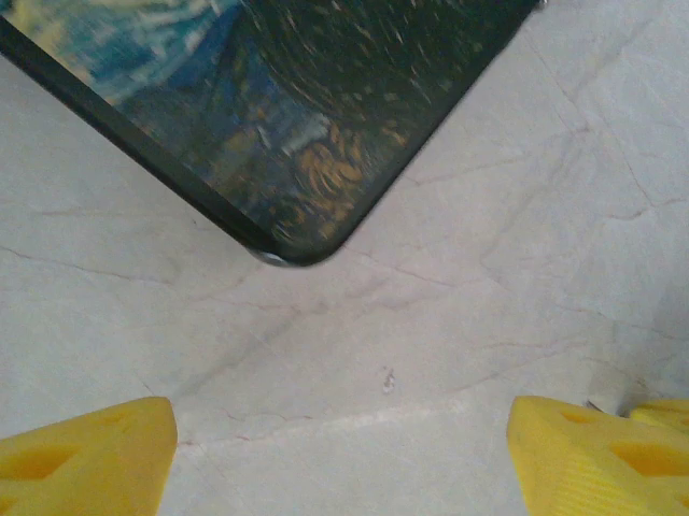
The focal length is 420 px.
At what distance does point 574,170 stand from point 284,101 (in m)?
0.18

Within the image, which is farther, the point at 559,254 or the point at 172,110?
the point at 559,254

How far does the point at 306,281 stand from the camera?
18.2 centimetres

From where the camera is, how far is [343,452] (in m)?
0.19

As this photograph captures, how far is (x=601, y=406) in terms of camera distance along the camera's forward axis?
0.730ft

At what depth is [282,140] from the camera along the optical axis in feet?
0.30

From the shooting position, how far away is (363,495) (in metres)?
0.19

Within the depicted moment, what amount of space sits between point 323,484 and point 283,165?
15.6cm

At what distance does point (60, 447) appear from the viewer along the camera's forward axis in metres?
0.07

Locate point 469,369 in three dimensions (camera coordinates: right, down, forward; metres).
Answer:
(0.063, 0.053, 0.203)

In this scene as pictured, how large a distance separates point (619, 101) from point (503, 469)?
19.6 centimetres

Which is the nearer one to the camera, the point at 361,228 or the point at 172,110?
the point at 172,110

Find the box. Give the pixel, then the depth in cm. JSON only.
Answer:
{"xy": [324, 119], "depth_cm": 9.3}

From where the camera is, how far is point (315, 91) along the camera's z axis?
93 millimetres

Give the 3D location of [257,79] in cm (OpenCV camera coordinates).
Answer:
(-1.7, -3.8, 9.0)

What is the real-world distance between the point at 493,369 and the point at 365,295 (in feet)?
0.25

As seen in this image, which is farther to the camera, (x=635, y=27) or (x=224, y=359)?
(x=635, y=27)

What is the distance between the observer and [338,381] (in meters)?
0.19
